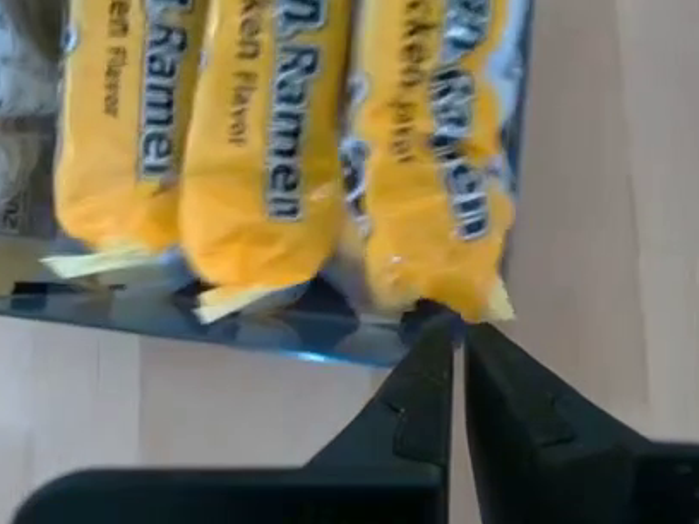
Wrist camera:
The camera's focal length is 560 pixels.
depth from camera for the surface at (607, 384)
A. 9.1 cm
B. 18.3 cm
B
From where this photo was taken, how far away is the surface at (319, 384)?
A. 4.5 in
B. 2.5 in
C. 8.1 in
C
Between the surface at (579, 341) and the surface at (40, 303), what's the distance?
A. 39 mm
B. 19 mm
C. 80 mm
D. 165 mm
D
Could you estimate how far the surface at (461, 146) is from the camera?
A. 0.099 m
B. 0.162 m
A
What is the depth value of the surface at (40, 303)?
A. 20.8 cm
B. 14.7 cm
B
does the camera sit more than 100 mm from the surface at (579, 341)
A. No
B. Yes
B
